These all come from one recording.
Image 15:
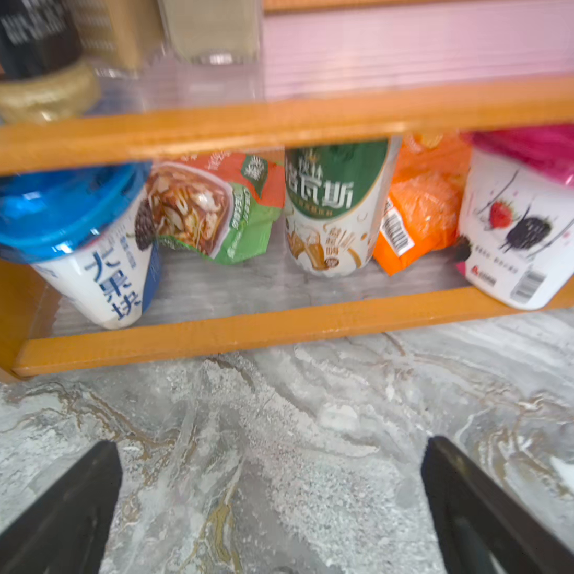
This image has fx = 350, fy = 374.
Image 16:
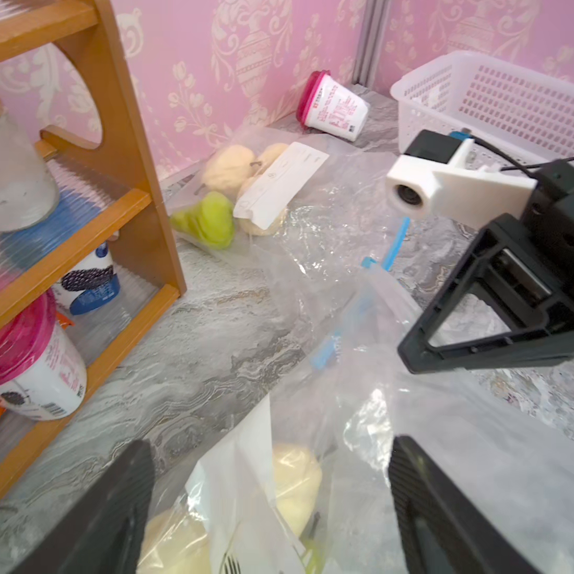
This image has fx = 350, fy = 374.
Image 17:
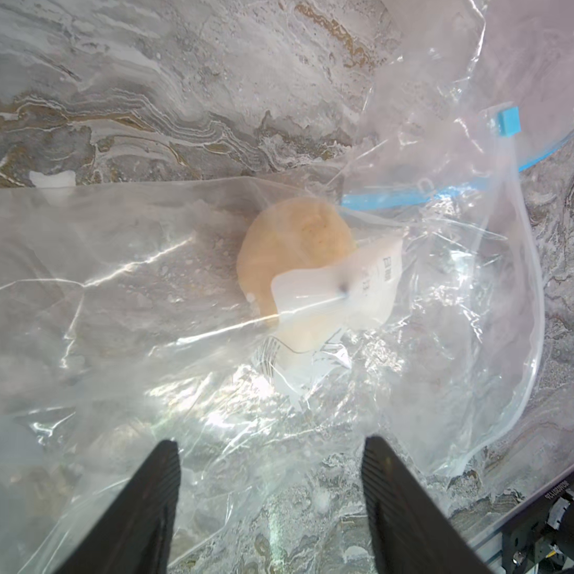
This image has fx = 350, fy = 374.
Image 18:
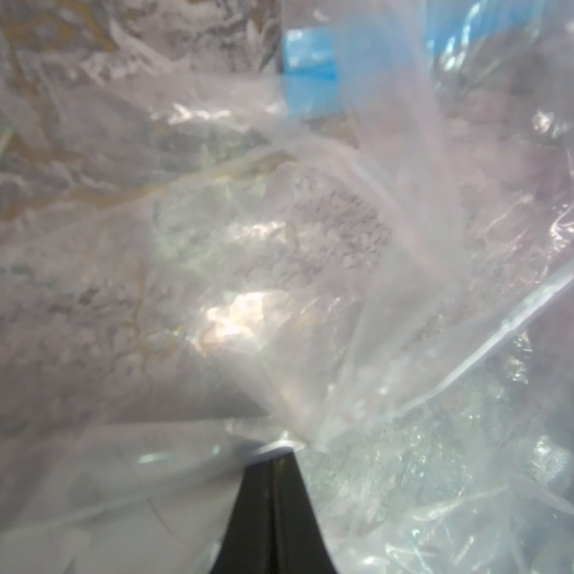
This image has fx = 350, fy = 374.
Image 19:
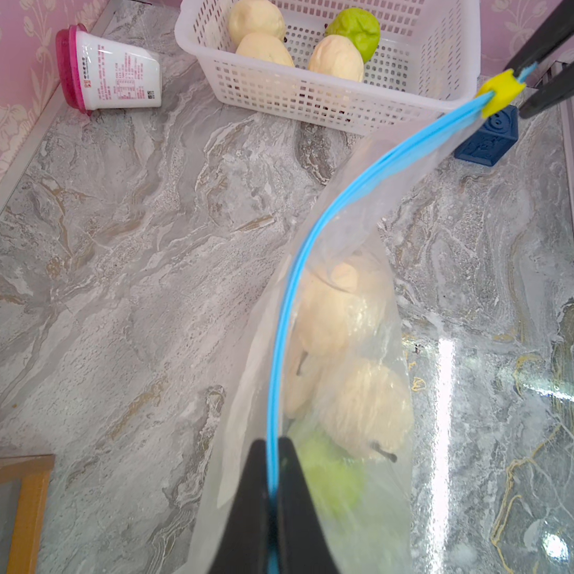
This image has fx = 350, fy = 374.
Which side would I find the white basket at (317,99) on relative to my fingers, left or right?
Right.
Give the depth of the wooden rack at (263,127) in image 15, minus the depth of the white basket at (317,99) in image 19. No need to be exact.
-313 mm.
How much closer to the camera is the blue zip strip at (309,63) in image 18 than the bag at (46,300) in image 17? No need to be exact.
115 mm.
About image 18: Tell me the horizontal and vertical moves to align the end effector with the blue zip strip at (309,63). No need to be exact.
Right 8 mm; up 88 mm.
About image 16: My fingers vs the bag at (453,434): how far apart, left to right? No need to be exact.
Right 174 mm.
